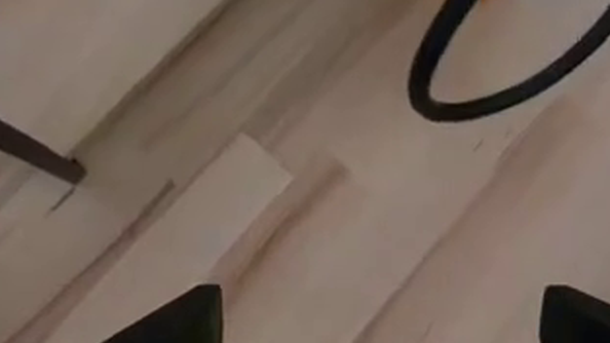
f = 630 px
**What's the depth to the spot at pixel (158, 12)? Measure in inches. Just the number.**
14

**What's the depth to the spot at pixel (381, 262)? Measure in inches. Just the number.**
15

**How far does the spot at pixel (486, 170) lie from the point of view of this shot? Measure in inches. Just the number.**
16

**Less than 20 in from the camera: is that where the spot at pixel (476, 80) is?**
Yes.

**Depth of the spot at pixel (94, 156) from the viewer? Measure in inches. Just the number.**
15

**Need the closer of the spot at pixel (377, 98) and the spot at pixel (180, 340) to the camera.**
spot at pixel (180, 340)

